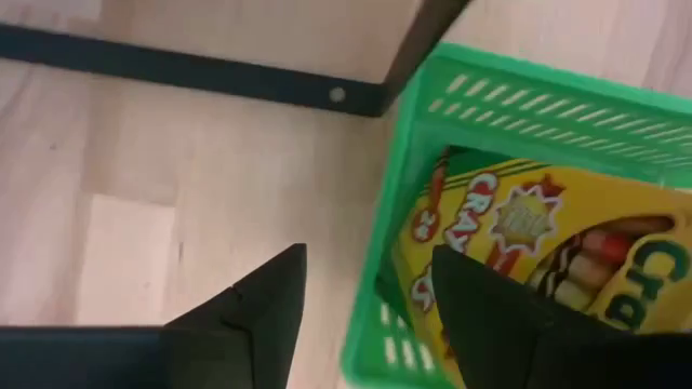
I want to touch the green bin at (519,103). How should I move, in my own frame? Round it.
That's 6 centimeters right, 4 centimeters up and 4 centimeters forward.
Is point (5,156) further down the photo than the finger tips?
No.
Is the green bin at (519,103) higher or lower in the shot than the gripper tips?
The green bin at (519,103) is higher in the shot.
